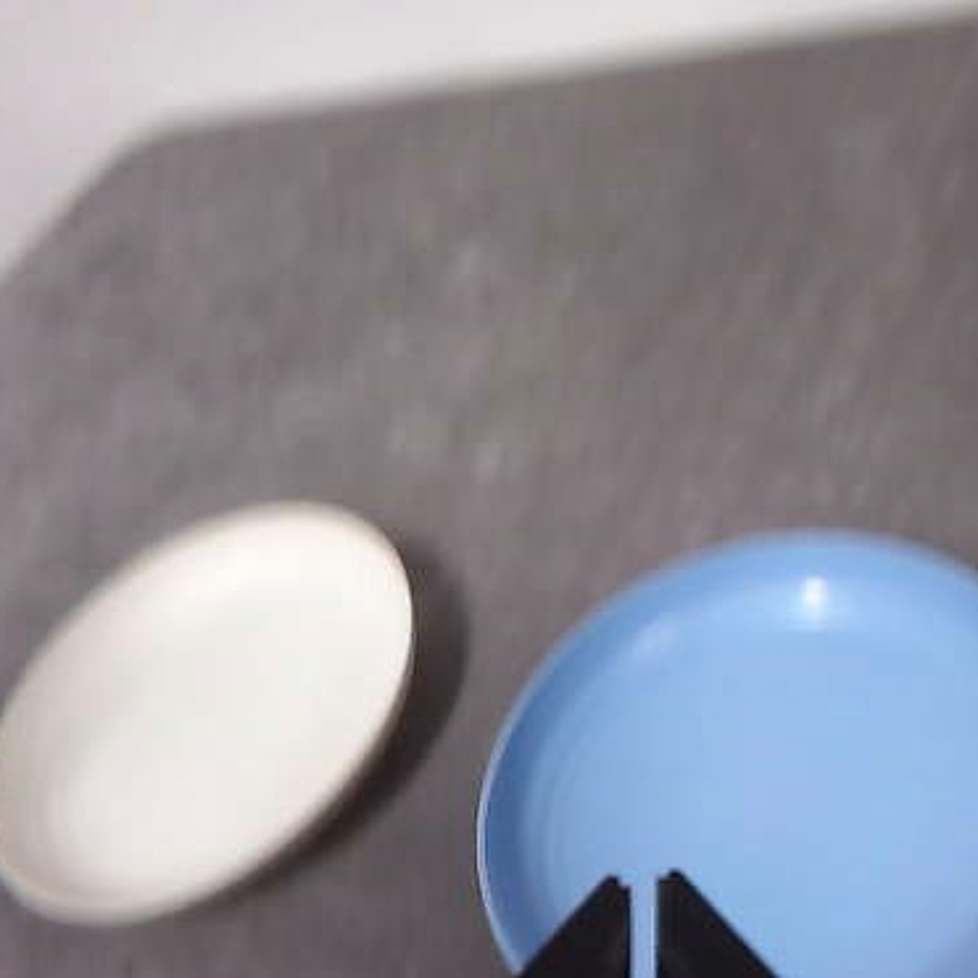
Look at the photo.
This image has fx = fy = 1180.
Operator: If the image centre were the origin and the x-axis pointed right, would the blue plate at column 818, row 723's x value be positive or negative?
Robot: Positive
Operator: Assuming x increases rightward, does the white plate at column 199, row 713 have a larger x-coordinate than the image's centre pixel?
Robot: No
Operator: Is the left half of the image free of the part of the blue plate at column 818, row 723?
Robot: Yes
